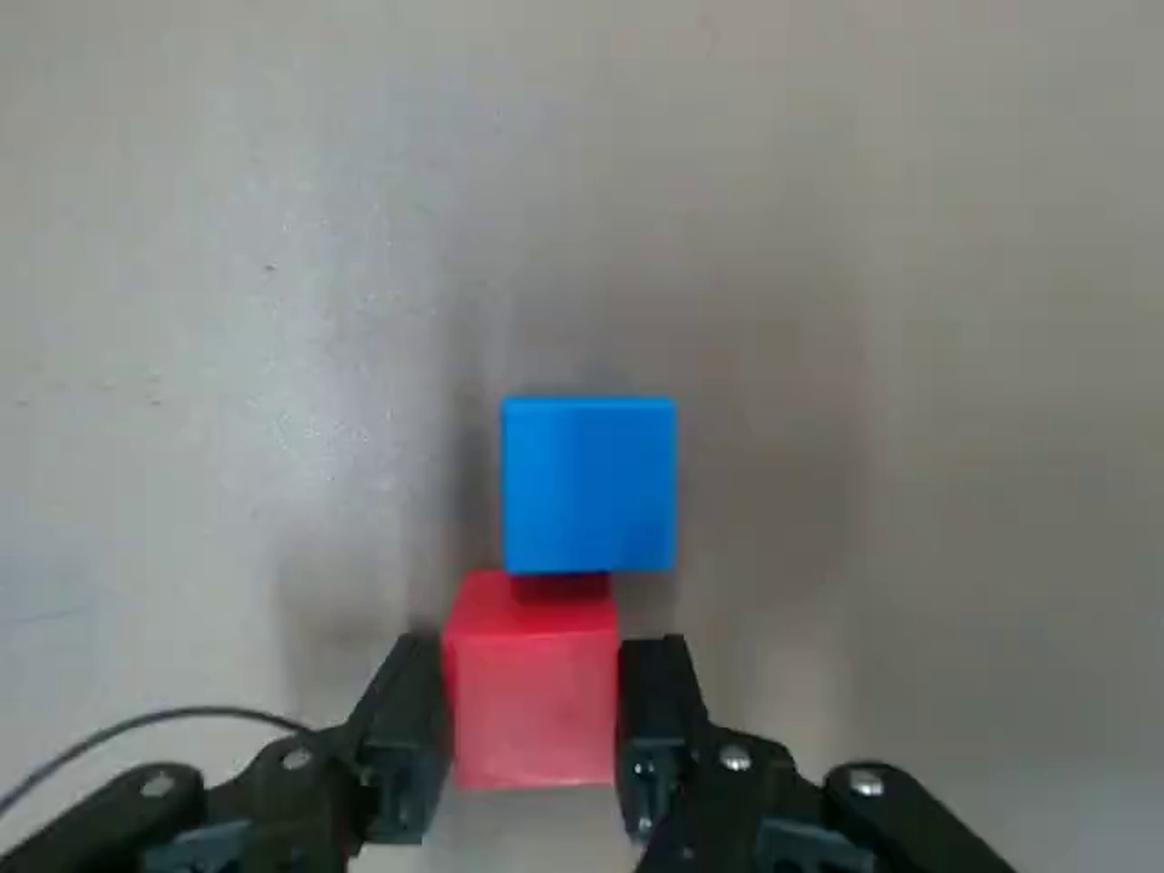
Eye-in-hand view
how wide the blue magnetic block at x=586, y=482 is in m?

0.035

